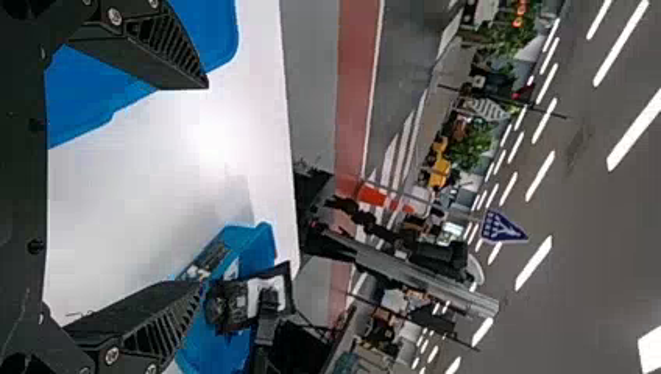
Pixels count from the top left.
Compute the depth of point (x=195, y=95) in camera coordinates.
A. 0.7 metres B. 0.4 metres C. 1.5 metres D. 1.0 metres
B
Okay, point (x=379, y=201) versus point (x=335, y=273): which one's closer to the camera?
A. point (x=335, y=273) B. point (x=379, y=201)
B
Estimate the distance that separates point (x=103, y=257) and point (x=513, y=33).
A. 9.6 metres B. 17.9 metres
A
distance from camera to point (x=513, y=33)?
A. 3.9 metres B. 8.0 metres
B
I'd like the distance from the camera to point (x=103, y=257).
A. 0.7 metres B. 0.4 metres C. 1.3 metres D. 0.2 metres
B
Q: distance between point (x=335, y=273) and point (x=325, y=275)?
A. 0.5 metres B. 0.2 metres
A
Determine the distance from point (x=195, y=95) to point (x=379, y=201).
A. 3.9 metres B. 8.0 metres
A
